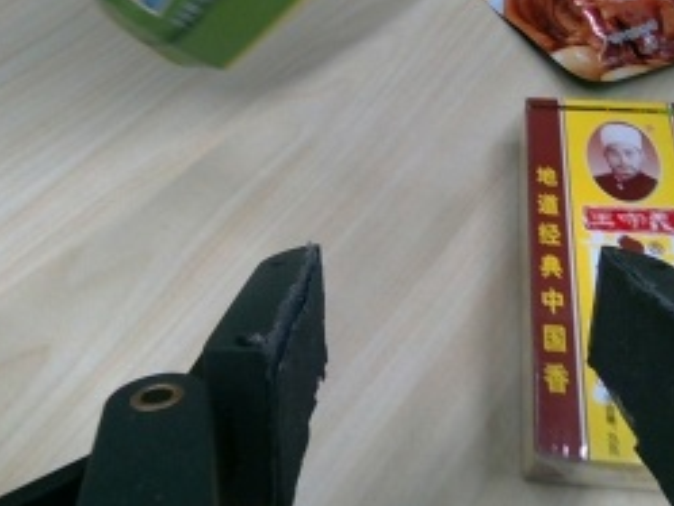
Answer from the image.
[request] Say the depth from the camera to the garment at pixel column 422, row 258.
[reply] This photo doesn't show any garment.
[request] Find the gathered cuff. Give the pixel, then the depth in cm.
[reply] I can't find the gathered cuff in this picture.
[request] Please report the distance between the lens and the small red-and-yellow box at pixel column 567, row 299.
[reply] 15.0 cm
